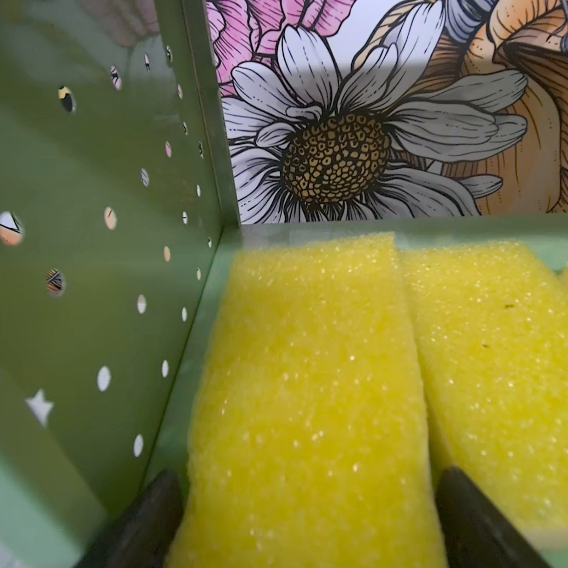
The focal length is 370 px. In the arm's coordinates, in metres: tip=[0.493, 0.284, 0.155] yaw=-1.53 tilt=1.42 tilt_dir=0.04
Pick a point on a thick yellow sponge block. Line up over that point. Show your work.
Thick yellow sponge block: pixel (310, 498)
Where the gripper would land: (305, 490)
Gap right in the image ≈ 0.001 m
Gap up in the image ≈ -0.006 m
Image right, in the arm's axes = (cos(yaw), sin(yaw)) = (cos(-1.53), sin(-1.53)) = (0.041, -0.999)
Image up, in the arm's axes = (-sin(yaw), cos(yaw)) = (0.999, 0.041)
Move = gap right × image right + gap up × image up = 0.001 × (0.041, -0.999) + (-0.006) × (0.999, 0.041) = (-0.006, -0.001) m
New position = tip + move = (0.493, 0.284) + (-0.006, -0.001) = (0.487, 0.283) m
Distance to move = √((-0.006)² + (-0.001)²) = 0.006 m
Already lined up (within 0.02 m)? 0.006 < 0.02, so yes
